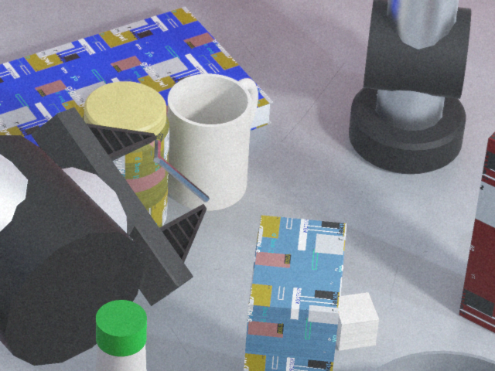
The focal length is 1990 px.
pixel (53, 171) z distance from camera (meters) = 1.29
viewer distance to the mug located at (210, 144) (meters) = 1.64
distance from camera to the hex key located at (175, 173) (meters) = 1.53
